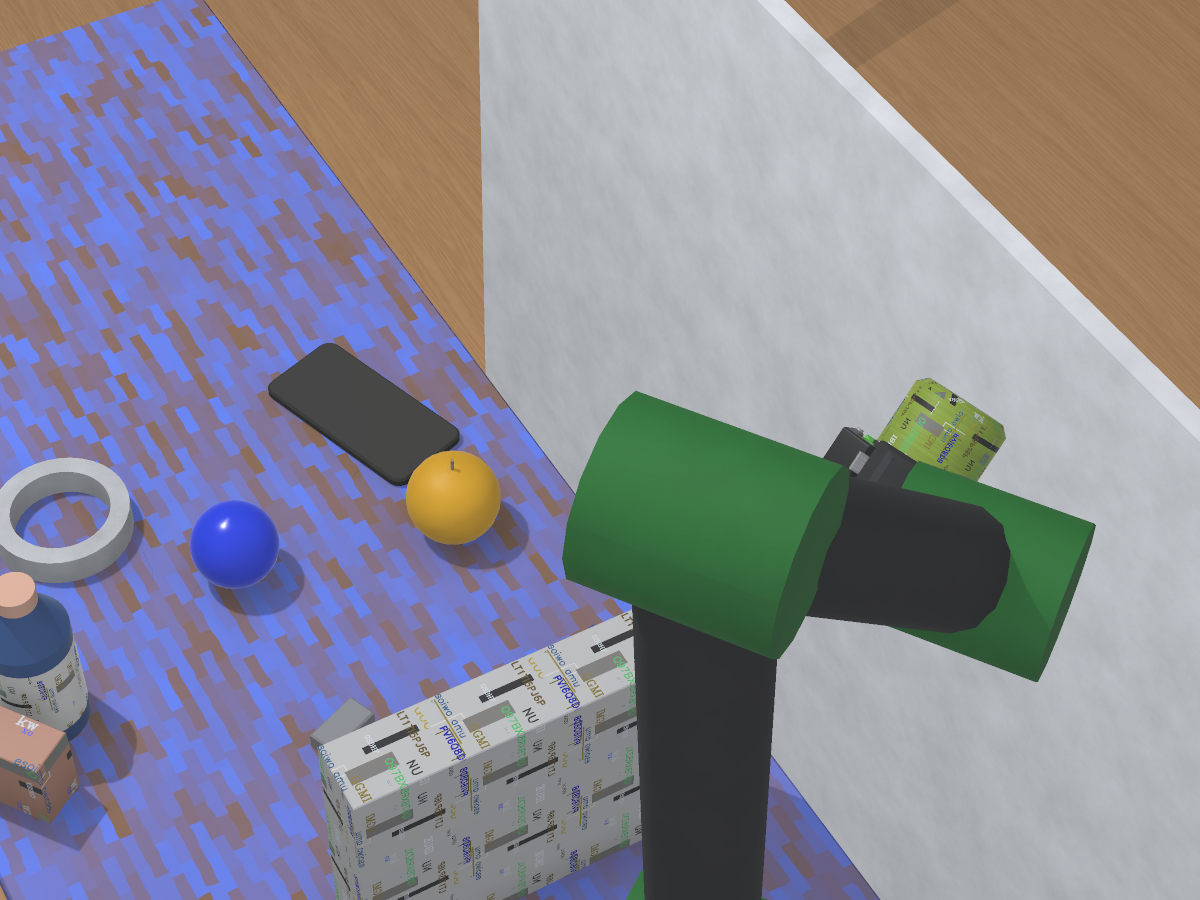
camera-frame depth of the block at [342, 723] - 1.61 metres
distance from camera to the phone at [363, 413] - 1.82 metres
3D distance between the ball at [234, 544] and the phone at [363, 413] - 0.20 metres
